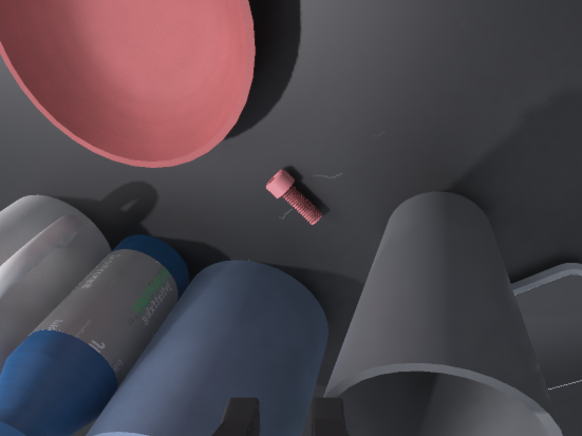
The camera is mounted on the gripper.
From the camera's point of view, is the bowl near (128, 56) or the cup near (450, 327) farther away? the bowl
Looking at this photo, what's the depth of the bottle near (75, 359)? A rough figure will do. 21 cm
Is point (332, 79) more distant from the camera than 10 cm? yes
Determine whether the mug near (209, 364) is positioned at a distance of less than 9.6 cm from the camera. no
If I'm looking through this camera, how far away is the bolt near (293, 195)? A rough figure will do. 23 cm
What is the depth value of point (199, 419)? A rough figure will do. 19 cm
